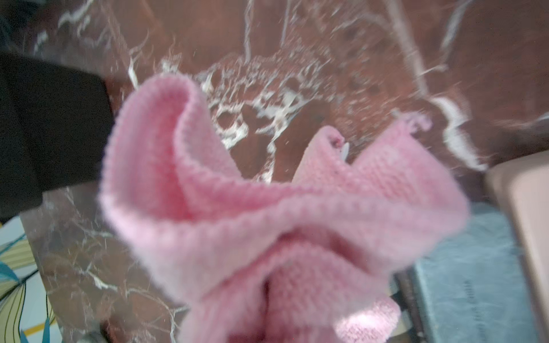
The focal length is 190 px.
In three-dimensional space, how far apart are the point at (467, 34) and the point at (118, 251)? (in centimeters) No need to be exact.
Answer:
53 cm
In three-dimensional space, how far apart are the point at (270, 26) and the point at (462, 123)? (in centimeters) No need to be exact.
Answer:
20 cm
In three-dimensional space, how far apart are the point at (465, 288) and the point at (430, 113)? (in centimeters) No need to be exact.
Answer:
13 cm
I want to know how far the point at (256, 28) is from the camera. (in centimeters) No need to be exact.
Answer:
20 cm
